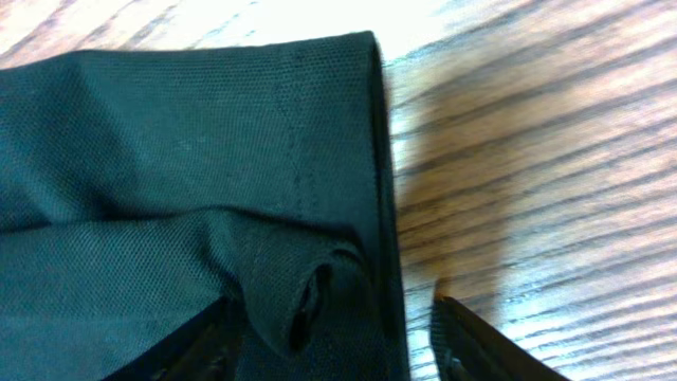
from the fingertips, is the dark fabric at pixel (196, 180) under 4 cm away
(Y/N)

N

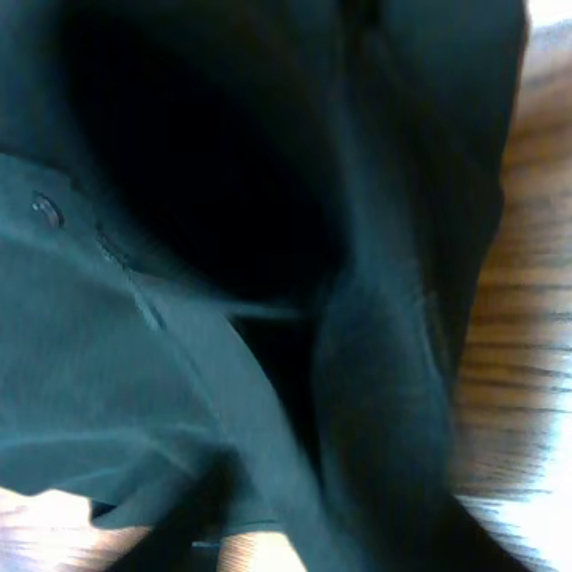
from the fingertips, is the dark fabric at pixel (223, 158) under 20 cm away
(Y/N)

Y

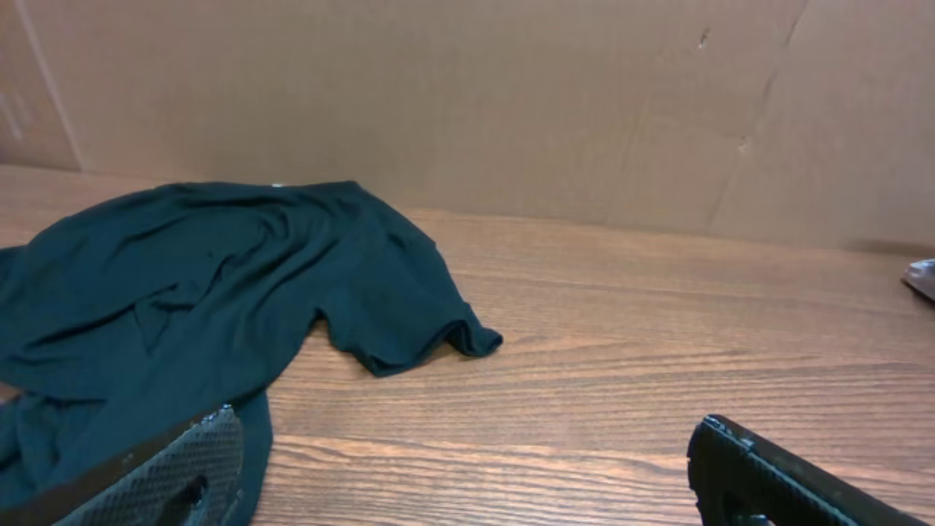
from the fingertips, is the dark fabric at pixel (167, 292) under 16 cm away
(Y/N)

N

